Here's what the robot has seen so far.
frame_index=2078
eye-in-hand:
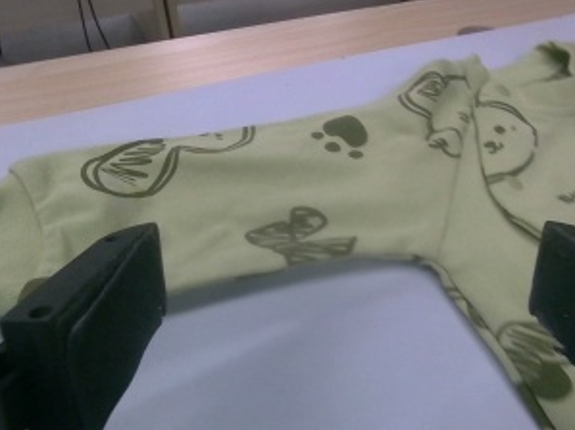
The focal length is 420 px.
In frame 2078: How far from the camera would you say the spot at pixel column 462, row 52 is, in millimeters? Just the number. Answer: 276
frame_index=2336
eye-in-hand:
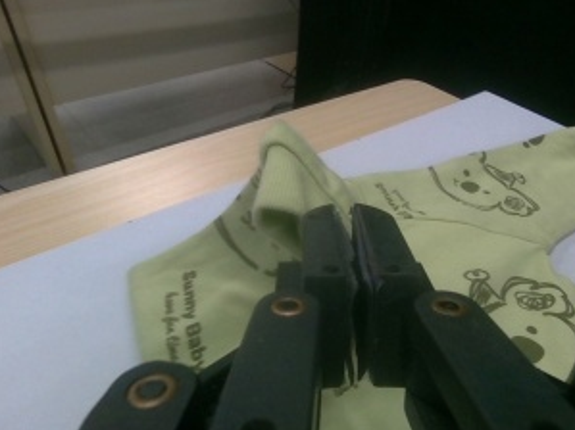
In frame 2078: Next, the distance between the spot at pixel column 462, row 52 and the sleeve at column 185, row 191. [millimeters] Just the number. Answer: 213
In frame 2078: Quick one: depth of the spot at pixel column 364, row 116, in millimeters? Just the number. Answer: 213
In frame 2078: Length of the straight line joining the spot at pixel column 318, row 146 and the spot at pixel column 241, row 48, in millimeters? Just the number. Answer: 146
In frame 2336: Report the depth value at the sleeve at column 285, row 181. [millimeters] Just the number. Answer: 154
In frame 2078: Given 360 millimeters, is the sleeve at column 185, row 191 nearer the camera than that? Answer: Yes.
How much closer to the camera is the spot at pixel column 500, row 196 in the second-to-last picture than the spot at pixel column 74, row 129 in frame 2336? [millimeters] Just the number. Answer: 1383
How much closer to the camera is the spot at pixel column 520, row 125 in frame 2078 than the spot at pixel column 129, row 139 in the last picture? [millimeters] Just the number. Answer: 1335
